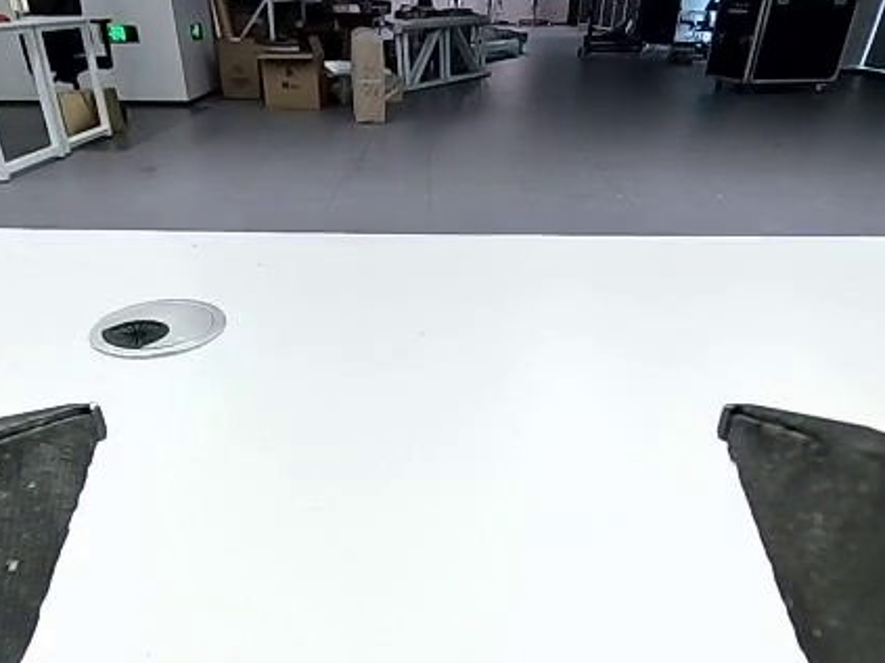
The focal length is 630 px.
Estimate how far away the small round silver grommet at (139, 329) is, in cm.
36.6
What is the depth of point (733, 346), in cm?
37.4
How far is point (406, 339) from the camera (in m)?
0.377
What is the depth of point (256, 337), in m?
0.378
